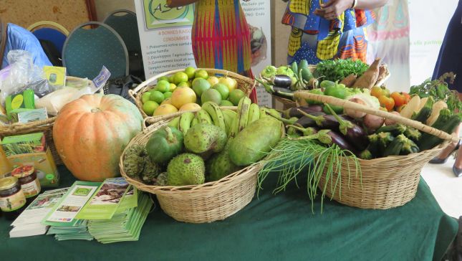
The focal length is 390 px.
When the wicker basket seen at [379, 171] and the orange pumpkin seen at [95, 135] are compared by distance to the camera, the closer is the wicker basket.
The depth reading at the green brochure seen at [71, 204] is 119.2 cm.
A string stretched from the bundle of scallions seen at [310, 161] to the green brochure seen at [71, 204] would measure 74.4 cm.
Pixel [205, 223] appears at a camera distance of 117.2 cm.
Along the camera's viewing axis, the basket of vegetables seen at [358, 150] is 114.3 cm out.
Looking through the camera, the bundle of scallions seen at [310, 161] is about 116.1 cm away.
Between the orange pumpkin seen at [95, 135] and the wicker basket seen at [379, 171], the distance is 90.6 cm.
